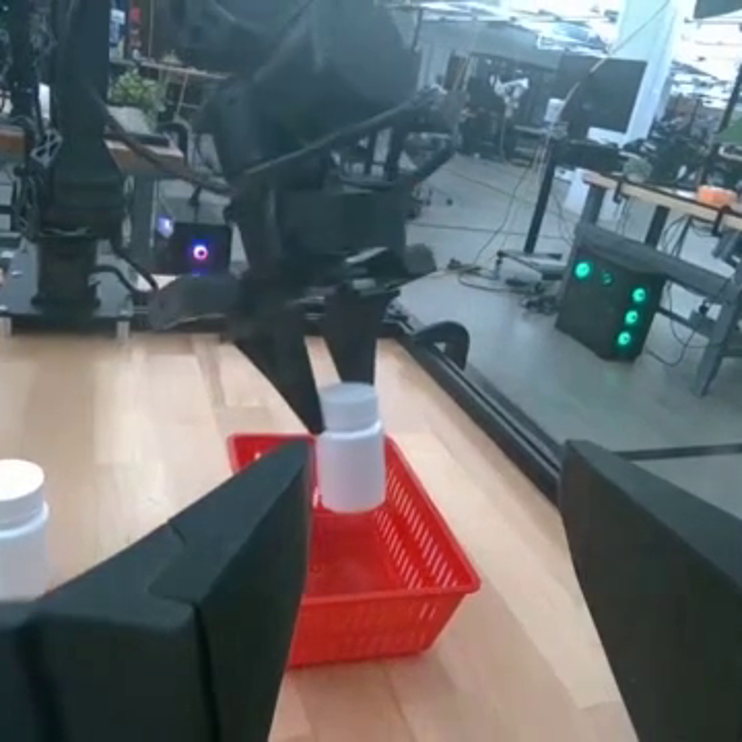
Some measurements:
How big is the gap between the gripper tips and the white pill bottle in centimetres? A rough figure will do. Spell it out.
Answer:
twenty-nine centimetres
